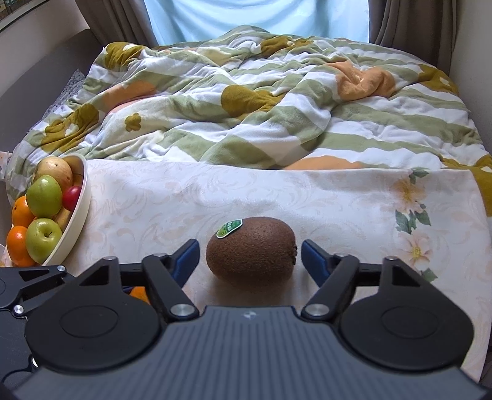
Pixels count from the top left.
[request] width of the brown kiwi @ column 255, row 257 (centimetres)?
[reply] 5.4 centimetres
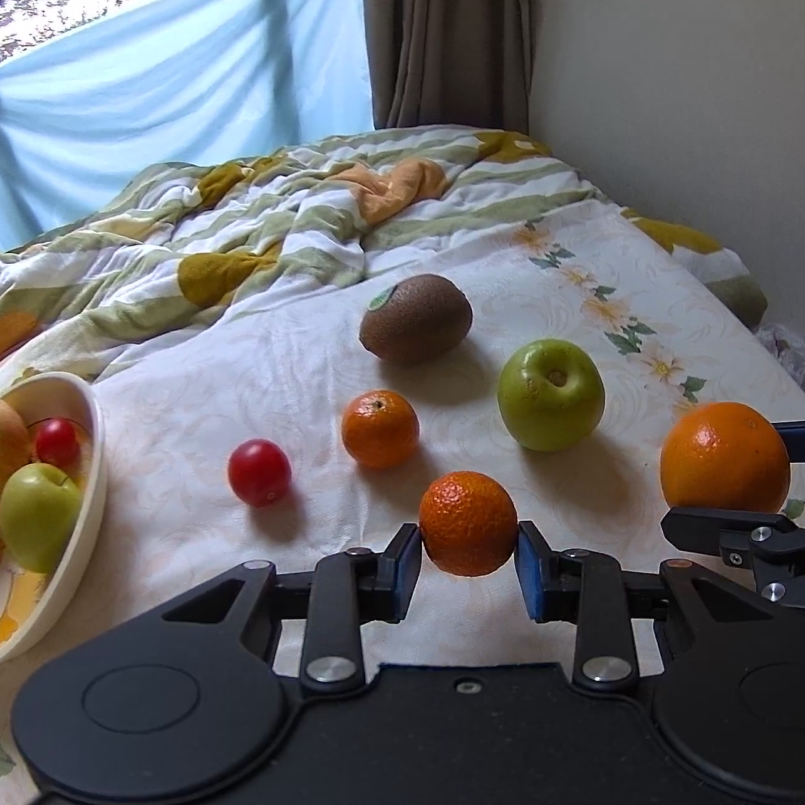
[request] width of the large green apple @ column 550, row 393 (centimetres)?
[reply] 4.9 centimetres
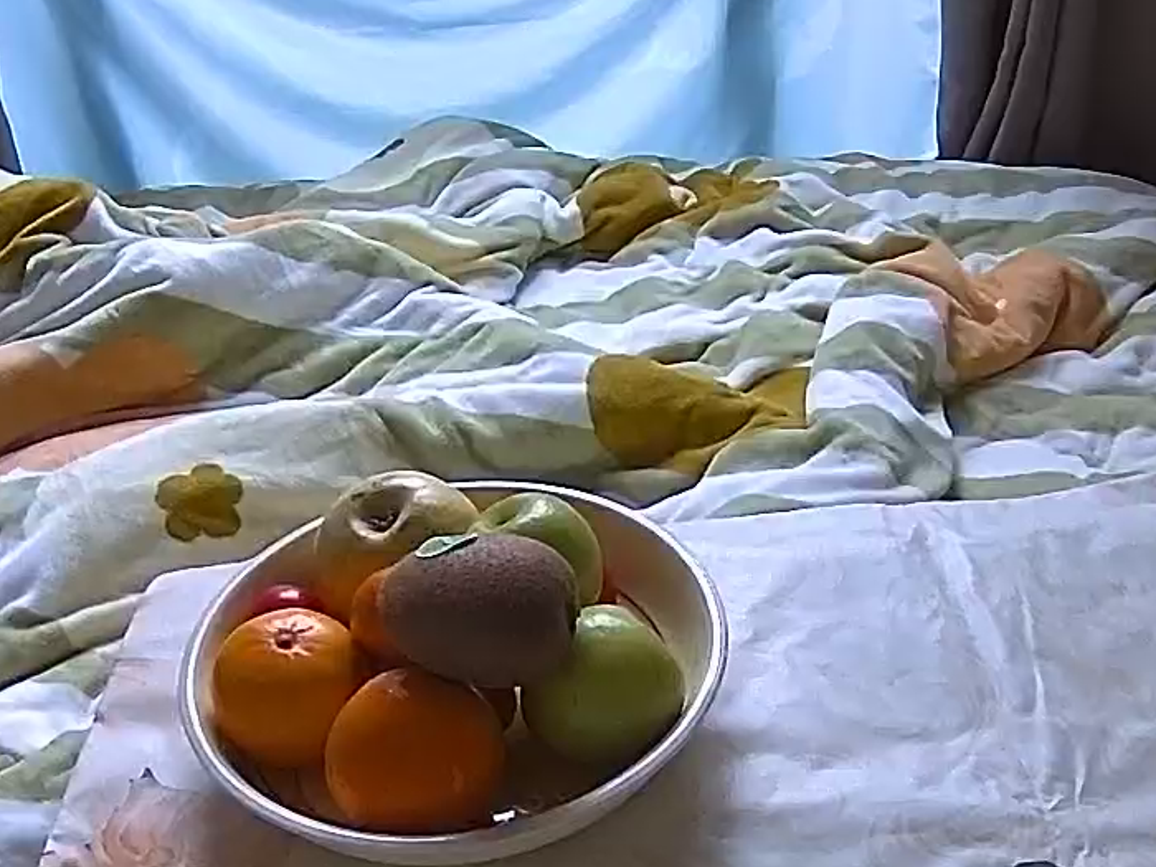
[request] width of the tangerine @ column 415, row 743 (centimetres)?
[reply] 5.7 centimetres
